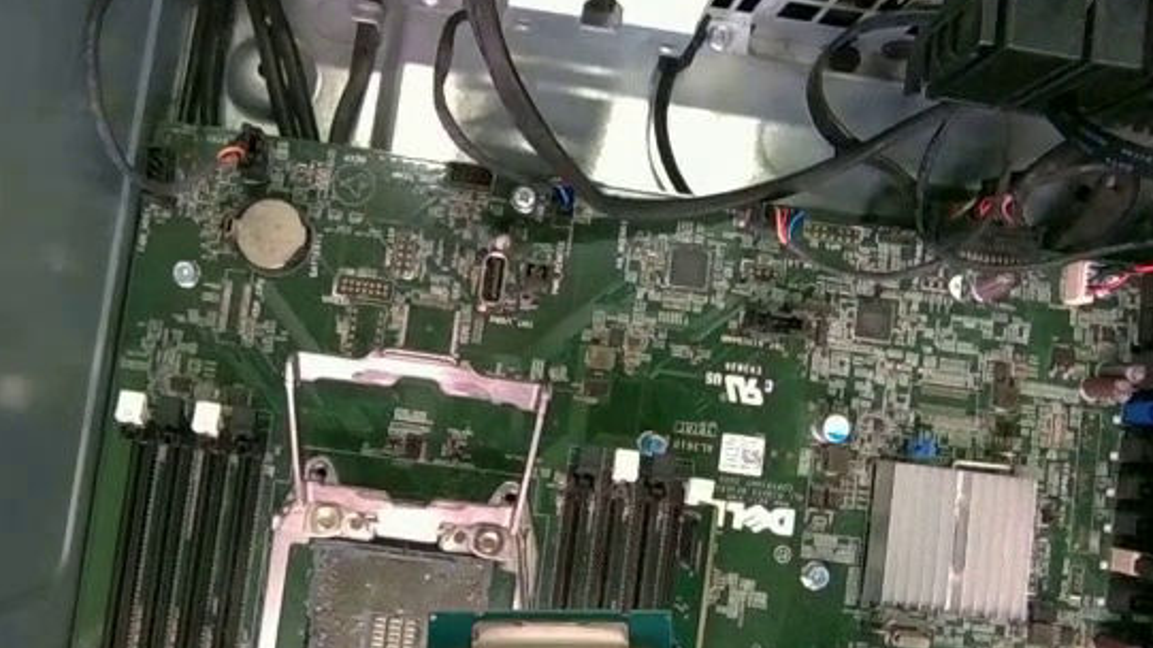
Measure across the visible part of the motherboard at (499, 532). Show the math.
True size ≈ 30.2 cm
Edge pixels: (97, 481), (1109, 611)
Size in the image = sqrt((1109 - 97)^2 + (611 - 481)^2) = 1020 px
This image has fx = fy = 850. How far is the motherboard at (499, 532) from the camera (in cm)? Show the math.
Depth = focal length * true size / size in the image = 850 * 30.2 / 1020 = 25.2 cm
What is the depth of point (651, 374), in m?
0.25
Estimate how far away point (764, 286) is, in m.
0.25
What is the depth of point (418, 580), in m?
0.24
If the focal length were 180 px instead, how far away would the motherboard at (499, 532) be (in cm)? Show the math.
Depth = focal length * true size / size in the image = 180 * 30.2 / 1020 = 5.3 cm
